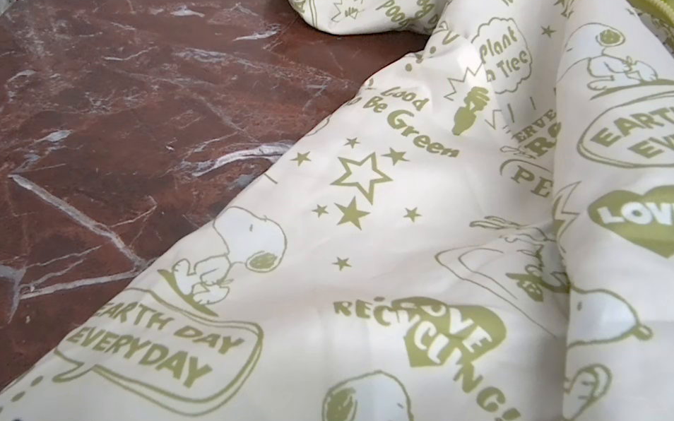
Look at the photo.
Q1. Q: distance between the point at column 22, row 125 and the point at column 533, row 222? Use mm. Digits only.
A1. 262

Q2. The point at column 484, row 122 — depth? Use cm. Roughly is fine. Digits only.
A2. 26

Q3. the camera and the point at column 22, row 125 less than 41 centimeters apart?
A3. Yes

